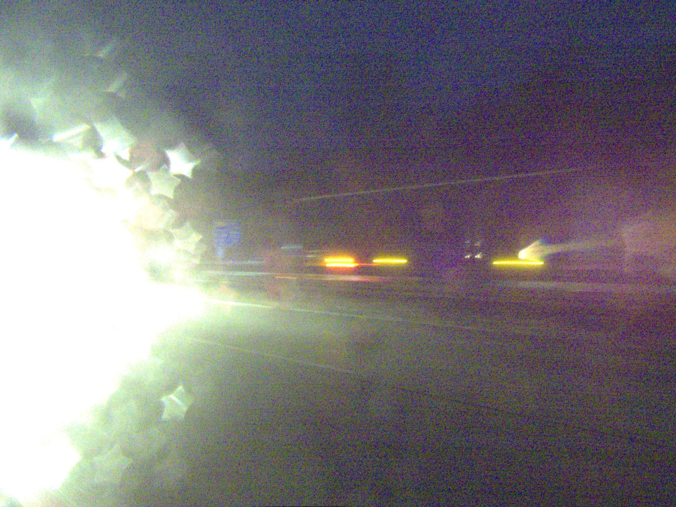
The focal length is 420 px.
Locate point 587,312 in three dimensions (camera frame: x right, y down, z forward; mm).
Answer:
(4940, 1139, 8814)

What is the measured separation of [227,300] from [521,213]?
435 inches

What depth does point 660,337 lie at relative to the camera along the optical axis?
7463 millimetres

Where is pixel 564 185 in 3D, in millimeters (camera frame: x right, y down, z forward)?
(7776, -2278, 15177)

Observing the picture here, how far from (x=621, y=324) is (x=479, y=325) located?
2.40m

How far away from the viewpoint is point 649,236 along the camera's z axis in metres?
13.9

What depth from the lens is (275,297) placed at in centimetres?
1343

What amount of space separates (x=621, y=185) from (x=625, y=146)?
3.89ft

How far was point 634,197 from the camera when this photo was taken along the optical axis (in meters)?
14.1

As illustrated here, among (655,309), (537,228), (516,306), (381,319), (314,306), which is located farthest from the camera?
(537,228)

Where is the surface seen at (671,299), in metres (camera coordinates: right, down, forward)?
(5.69, 0.77, 7.67)

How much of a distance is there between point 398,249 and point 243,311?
9.28 metres

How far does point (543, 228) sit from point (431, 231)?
4211 mm

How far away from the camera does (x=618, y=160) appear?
14353 mm

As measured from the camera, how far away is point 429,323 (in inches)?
378

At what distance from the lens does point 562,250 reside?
1526 cm

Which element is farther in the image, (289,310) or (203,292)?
(203,292)

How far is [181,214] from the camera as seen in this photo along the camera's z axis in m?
48.4

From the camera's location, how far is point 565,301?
862cm

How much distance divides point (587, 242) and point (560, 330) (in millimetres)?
7985

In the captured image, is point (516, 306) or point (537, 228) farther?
point (537, 228)

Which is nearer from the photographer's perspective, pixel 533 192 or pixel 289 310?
pixel 289 310

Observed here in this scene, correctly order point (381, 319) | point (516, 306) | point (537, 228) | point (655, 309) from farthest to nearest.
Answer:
1. point (537, 228)
2. point (381, 319)
3. point (516, 306)
4. point (655, 309)
